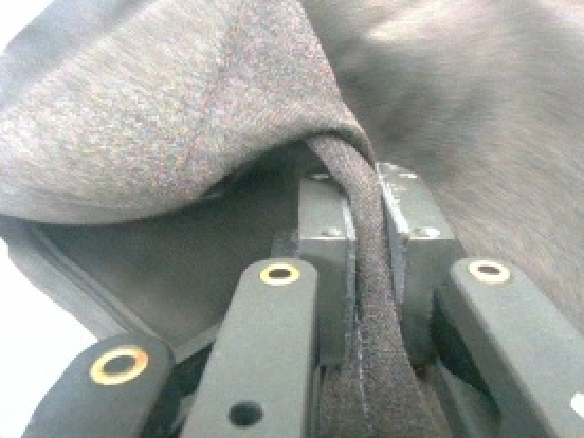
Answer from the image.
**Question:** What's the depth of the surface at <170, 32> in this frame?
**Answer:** 10.8 cm.

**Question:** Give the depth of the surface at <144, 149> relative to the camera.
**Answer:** 9.9 cm.

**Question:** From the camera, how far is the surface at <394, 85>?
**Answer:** 15.7 cm.

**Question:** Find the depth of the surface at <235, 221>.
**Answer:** 14.1 cm.

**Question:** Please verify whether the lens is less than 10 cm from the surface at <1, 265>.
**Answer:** No.

